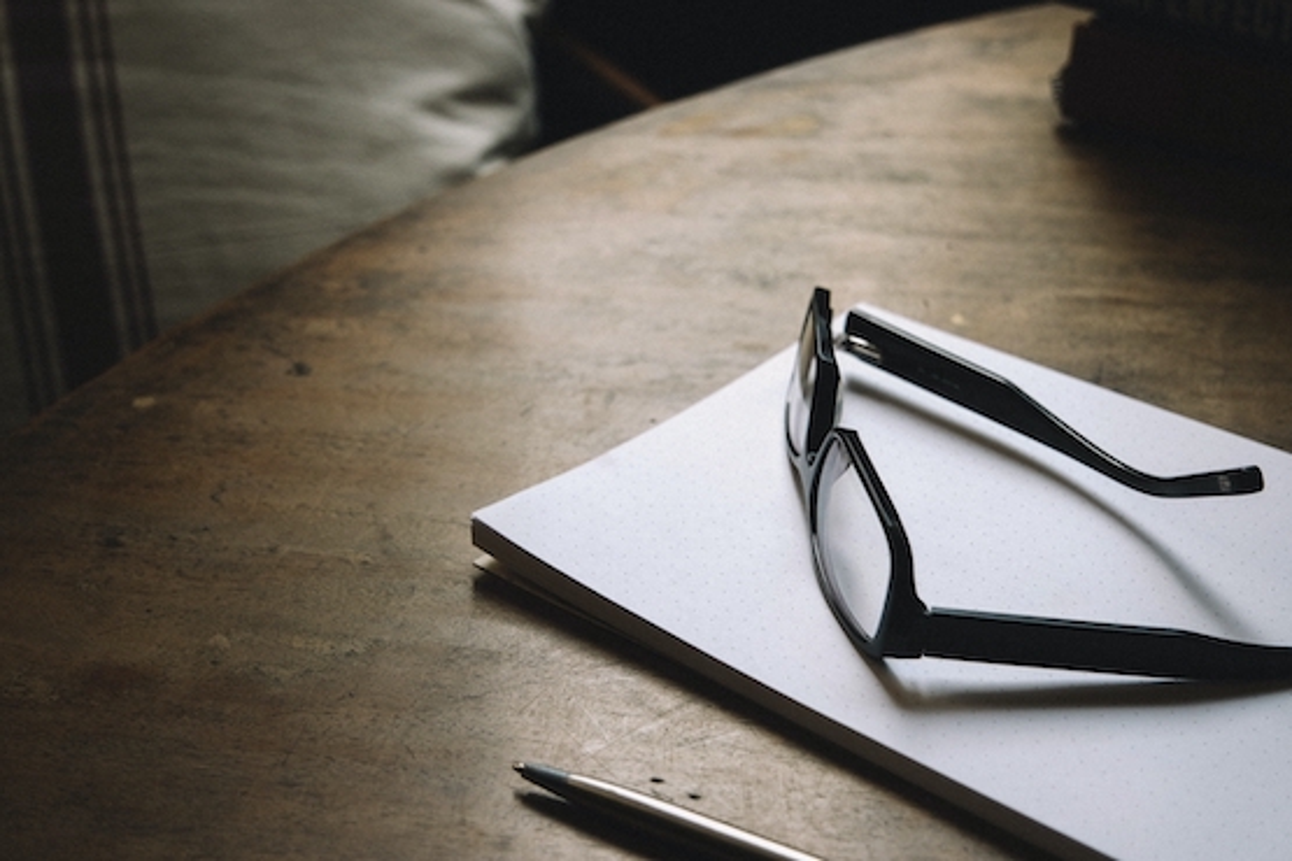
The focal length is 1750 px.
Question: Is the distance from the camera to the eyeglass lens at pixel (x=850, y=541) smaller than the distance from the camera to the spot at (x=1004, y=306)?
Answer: yes

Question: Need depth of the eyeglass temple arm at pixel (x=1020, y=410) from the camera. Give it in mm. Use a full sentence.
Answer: The camera is separated from the eyeglass temple arm at pixel (x=1020, y=410) by 429 millimeters.

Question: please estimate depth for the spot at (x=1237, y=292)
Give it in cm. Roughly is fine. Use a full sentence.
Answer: Along the camera's viewing axis, the spot at (x=1237, y=292) is 51 centimeters out.

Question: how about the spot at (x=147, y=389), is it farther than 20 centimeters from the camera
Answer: yes

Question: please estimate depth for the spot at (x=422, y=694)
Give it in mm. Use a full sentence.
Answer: The spot at (x=422, y=694) lies at roughly 361 millimeters from the camera.

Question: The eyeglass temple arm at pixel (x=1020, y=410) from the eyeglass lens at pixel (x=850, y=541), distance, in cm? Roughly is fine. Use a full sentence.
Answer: distance from the eyeglass temple arm at pixel (x=1020, y=410) to the eyeglass lens at pixel (x=850, y=541) is roughly 7 centimeters

